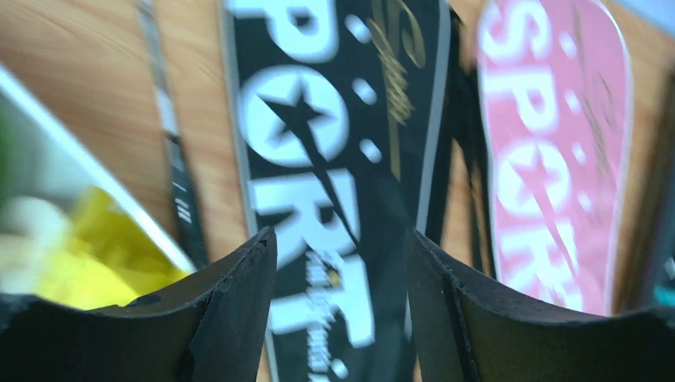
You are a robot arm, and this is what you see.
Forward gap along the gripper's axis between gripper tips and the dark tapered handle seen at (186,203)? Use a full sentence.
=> In the pointing direction, the distance still to close between the jaws and the dark tapered handle seen at (186,203) is 12 cm.
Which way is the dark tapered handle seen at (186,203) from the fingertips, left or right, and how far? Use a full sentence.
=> The horizontal offset in the image from the tool tip to the dark tapered handle seen at (186,203) is 15 cm left.
